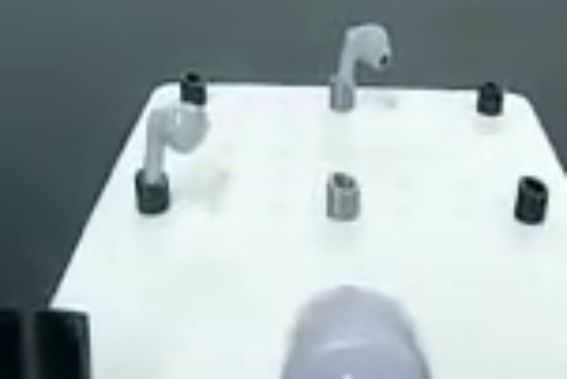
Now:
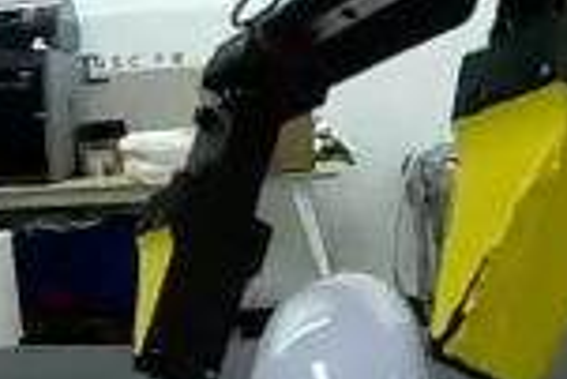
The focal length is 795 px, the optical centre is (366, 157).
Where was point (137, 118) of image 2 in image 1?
out of view
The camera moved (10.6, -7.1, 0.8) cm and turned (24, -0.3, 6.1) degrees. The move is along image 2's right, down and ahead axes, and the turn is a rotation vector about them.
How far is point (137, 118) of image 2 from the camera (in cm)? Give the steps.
Same point in image 1: out of view, so can't triangulate
Depth ≈ 294.3 cm
